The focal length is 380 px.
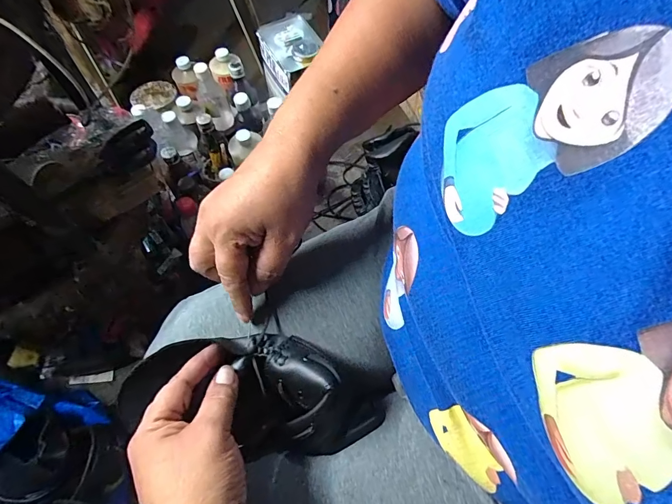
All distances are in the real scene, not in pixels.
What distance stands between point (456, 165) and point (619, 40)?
6.5cm

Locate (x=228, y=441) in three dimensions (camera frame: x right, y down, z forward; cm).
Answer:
(-6.4, 11.3, 22.8)

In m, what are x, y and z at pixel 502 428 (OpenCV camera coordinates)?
(0.078, 0.083, 0.178)

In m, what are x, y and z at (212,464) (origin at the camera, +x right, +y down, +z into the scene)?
(-0.068, 0.117, 0.211)

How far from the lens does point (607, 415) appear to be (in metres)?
0.118

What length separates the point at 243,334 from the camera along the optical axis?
12.00 inches

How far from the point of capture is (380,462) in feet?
0.886

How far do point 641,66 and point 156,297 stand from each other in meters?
0.762

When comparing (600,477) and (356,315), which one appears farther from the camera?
(356,315)

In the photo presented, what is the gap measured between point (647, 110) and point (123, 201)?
21.34 inches

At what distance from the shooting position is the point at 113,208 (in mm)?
505

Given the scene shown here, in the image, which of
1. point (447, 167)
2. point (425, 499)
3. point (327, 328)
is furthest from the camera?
point (327, 328)

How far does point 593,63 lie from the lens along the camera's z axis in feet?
0.418

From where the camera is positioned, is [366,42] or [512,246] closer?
[512,246]

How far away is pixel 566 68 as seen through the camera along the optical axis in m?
0.132

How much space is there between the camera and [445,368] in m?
0.210

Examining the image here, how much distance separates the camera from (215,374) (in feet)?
0.903

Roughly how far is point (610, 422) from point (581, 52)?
12.1cm

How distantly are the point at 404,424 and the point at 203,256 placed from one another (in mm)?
198

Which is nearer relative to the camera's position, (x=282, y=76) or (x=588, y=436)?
(x=588, y=436)

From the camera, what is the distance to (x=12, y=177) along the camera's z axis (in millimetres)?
363

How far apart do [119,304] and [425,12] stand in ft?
2.219

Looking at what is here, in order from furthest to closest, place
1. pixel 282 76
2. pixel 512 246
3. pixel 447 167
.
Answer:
pixel 282 76, pixel 447 167, pixel 512 246
